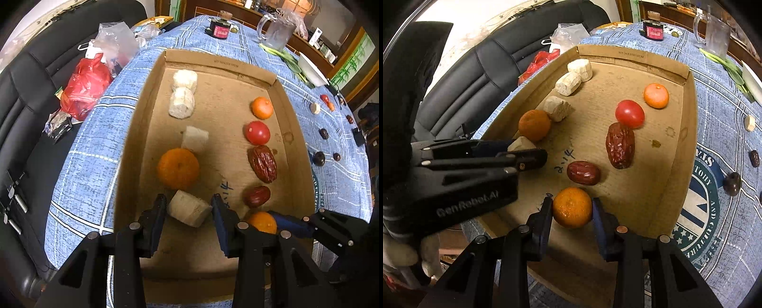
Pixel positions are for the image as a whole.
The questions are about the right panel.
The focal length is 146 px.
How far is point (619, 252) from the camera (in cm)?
6.3
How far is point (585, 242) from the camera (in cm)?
11.6
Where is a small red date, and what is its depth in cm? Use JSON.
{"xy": [583, 172], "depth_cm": 12.2}
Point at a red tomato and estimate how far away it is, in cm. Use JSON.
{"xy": [629, 113], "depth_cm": 12.9}
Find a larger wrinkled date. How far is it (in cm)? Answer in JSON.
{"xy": [620, 148], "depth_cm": 11.9}
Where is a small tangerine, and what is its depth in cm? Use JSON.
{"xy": [656, 95], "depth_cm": 13.4}
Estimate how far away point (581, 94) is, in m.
0.185
